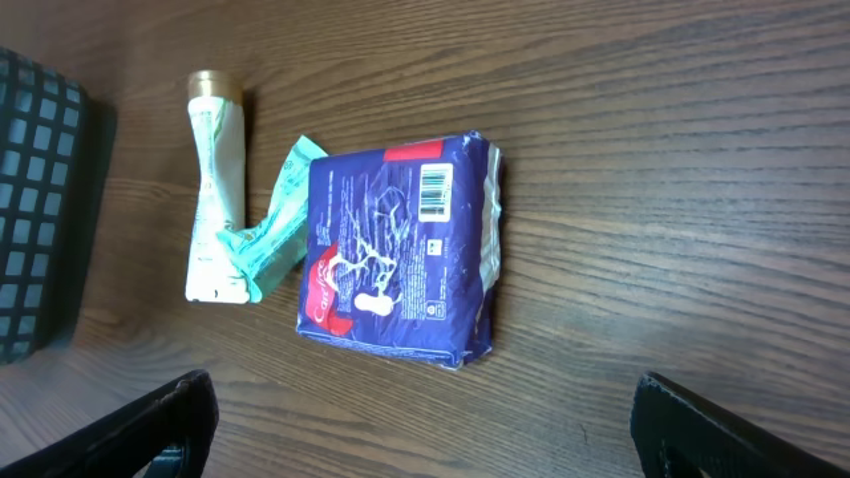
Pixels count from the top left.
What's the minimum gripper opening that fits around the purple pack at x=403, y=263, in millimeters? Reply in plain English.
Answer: In reality, the purple pack at x=403, y=263 is 125 millimeters wide.
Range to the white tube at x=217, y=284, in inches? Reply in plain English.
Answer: The distance from the camera to the white tube at x=217, y=284 is 14.1 inches.
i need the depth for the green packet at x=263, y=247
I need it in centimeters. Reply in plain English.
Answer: The range from the camera to the green packet at x=263, y=247 is 33.0 centimeters.
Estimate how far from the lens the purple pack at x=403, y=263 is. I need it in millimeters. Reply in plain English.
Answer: The estimated depth of the purple pack at x=403, y=263 from the camera is 245 millimeters.
